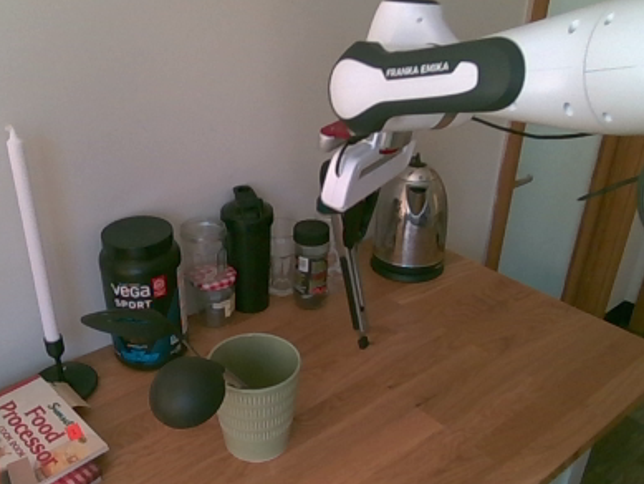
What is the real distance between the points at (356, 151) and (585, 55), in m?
0.363
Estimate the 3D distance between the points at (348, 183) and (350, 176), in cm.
0.9
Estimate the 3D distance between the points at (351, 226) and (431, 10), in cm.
31.0
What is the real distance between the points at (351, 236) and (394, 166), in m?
0.117
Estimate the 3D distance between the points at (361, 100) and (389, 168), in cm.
24.6
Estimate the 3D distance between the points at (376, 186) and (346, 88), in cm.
23.3
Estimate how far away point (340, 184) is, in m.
0.842
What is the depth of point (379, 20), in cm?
78.6
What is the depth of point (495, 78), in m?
0.559
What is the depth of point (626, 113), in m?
0.493
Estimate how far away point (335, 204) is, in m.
0.857
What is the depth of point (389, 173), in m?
0.936
